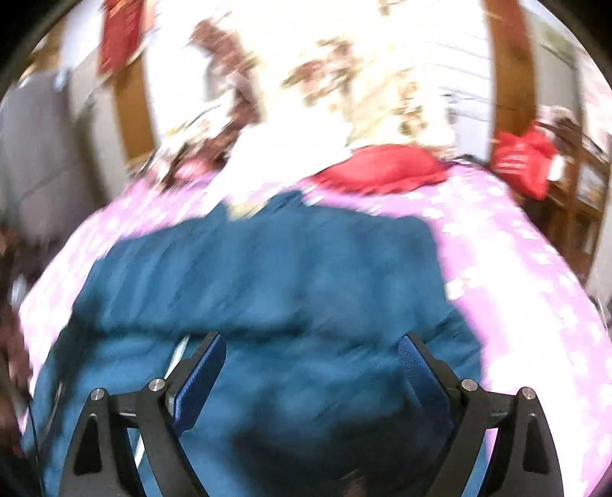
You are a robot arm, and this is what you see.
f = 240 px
(1) What depth does the camera see the spot at (202, 185) at? Answer in a sentence.
Solution: The range from the camera to the spot at (202, 185) is 672 millimetres.
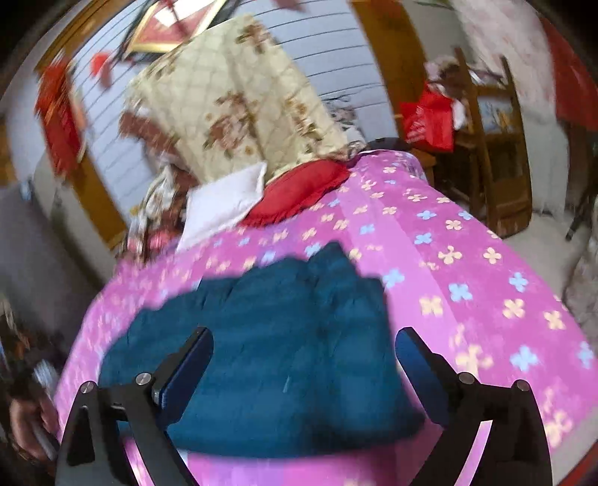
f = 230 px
(2) What depth does the camera see the spot at (421, 197) at? Answer in a sentence.
Solution: The range from the camera to the spot at (421, 197) is 523 millimetres.
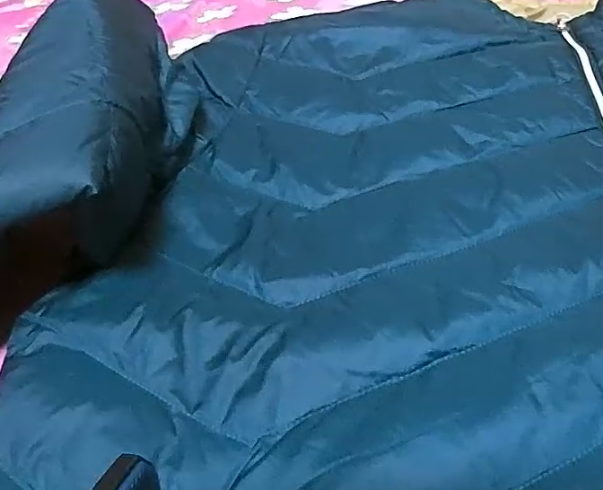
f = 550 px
(3) What depth does the camera see the spot at (266, 248) at? Answer in a sentence.
Solution: The range from the camera to the spot at (266, 248) is 219 millimetres.
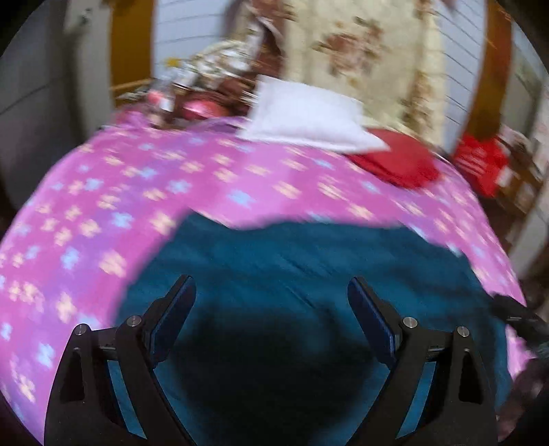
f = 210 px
(4) What depth does the camera see the spot at (229, 150) at? Answer in a sentence.
Solution: The range from the camera to the spot at (229, 150) is 500 millimetres.
